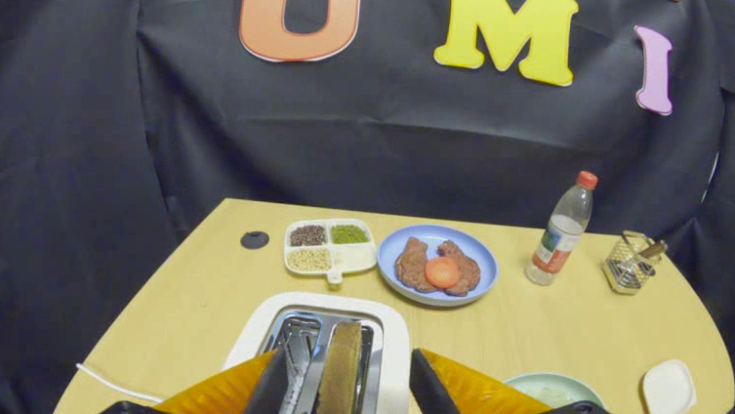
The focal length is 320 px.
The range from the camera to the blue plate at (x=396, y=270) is 496 millimeters.
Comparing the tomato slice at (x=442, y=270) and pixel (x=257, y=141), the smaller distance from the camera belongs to the tomato slice at (x=442, y=270).
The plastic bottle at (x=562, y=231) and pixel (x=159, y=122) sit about 910 millimeters from each other.
